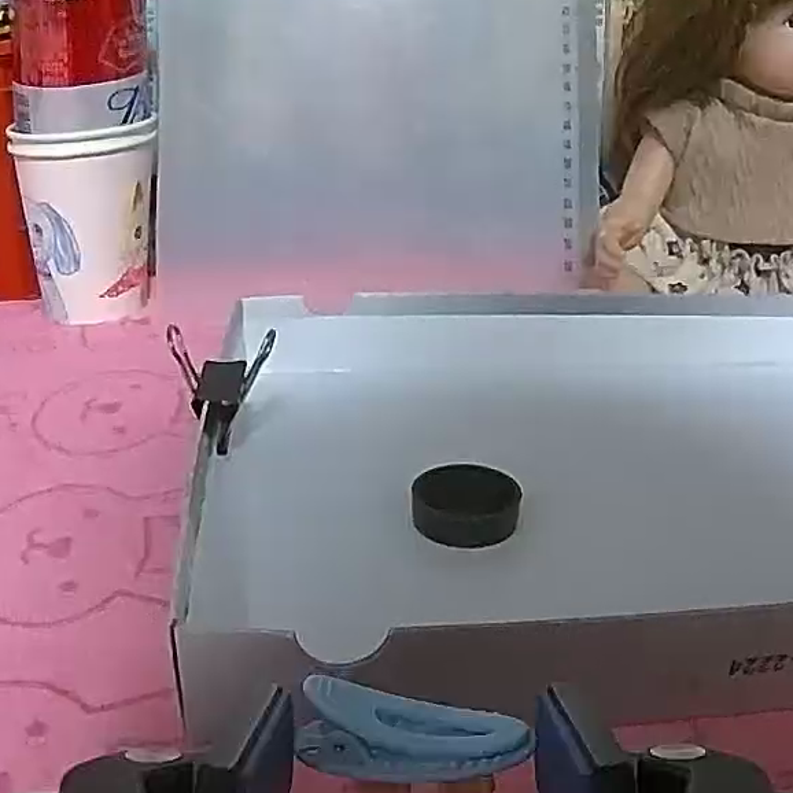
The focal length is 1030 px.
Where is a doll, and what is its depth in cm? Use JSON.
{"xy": [755, 135], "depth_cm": 48.9}
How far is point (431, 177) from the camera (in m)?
0.498
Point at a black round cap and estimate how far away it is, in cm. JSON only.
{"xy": [465, 506], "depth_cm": 31.2}
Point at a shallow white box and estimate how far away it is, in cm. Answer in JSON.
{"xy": [700, 661], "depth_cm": 23.4}
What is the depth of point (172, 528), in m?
0.319
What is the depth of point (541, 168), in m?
0.498
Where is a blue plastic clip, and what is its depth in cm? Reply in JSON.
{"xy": [410, 740], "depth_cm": 15.7}
